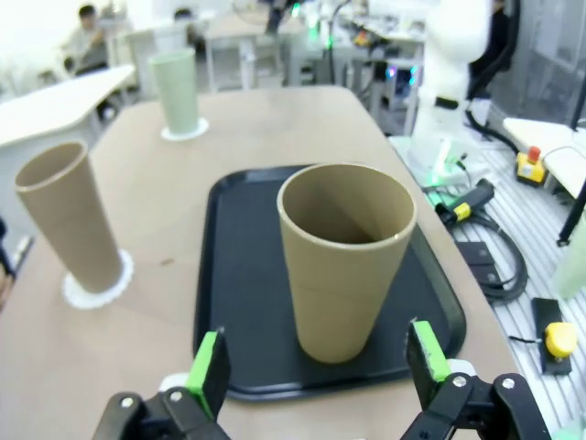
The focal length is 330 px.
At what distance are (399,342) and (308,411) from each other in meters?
0.108

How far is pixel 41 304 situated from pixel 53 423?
0.527 feet

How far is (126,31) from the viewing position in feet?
8.117

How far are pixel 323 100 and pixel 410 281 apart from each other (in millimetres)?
528

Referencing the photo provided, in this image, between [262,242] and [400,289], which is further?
[262,242]

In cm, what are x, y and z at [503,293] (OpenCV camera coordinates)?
(35.3, 11.6, 48.1)

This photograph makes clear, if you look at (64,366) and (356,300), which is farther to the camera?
(64,366)

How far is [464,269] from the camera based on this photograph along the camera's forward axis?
0.359m

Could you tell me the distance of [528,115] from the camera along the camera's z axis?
9.377 feet

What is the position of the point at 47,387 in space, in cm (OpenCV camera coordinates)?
(-25.3, 16.5, 24.4)

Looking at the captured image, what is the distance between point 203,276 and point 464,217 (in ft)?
1.715

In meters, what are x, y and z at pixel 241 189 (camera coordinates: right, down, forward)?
(-0.077, -0.052, 0.478)

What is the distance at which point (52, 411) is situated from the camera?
0.740 ft

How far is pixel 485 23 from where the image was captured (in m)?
0.491

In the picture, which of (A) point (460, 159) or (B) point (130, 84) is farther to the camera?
(B) point (130, 84)

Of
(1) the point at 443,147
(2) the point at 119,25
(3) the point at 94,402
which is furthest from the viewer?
(2) the point at 119,25

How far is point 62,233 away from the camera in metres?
0.266

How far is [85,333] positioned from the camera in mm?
298

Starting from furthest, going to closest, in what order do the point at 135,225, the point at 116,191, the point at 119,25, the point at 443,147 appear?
the point at 119,25, the point at 443,147, the point at 116,191, the point at 135,225

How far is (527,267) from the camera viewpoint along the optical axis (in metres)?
0.543

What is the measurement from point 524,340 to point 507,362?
215 mm

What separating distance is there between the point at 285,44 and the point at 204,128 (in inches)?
68.36

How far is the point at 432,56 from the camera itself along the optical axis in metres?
0.615
